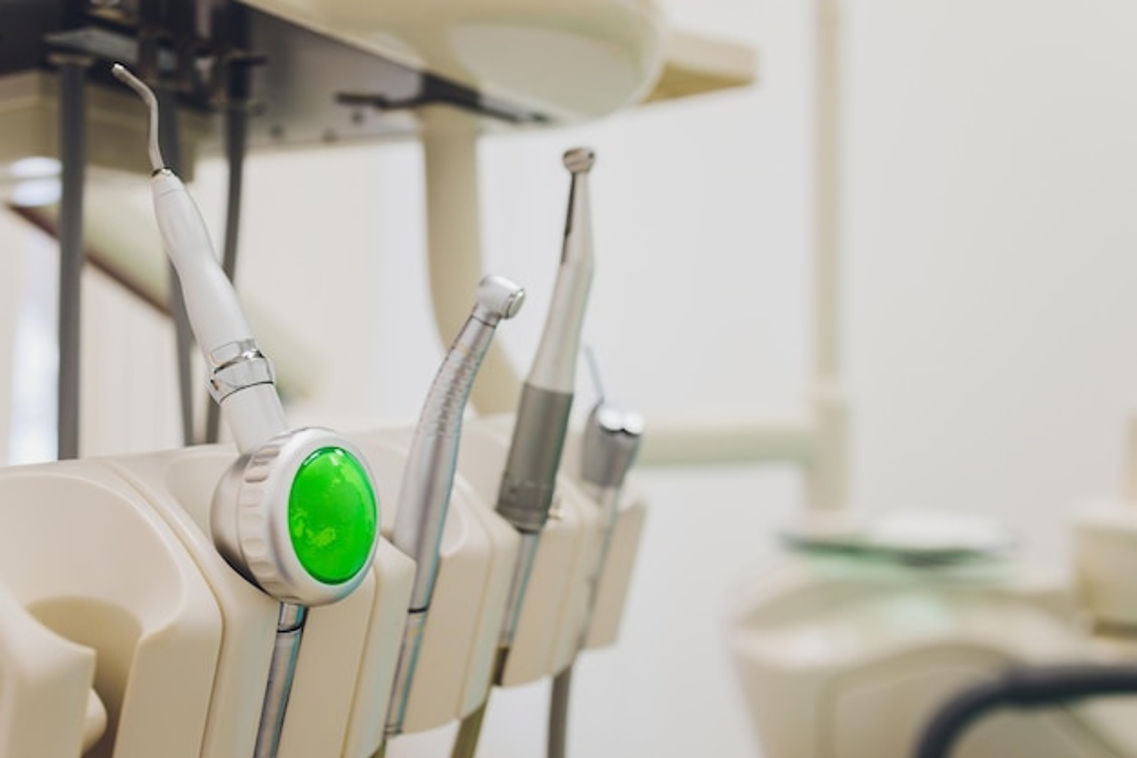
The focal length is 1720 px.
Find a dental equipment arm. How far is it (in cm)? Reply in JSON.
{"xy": [438, 469], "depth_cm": 53.0}
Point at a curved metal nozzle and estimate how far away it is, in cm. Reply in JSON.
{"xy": [149, 106], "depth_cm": 51.5}
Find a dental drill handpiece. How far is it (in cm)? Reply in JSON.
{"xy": [547, 395], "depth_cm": 58.0}
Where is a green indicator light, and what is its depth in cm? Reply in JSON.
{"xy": [333, 515], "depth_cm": 46.6}
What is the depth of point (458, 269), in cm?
72.0
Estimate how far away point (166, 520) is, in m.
0.47
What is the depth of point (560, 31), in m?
0.61
